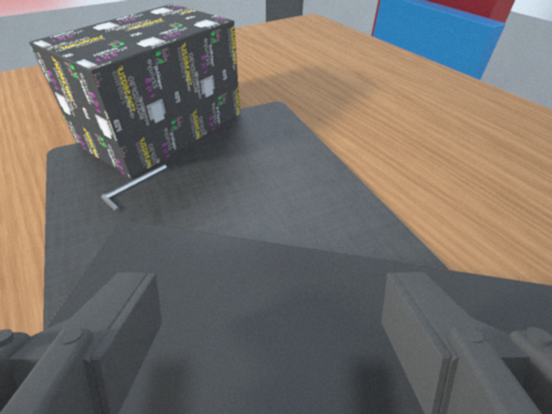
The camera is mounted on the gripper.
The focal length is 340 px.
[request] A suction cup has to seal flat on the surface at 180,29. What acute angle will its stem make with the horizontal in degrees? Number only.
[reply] 90
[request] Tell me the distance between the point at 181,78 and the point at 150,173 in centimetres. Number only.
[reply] 7.3
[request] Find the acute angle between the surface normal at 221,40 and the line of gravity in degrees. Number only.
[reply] 90
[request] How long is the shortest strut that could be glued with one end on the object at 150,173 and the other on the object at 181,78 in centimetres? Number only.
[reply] 0.5
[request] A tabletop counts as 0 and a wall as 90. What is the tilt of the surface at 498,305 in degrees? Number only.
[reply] 0
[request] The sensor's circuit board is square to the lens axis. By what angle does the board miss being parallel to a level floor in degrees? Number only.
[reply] 45
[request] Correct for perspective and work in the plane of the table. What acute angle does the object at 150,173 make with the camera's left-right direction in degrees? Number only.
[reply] 47
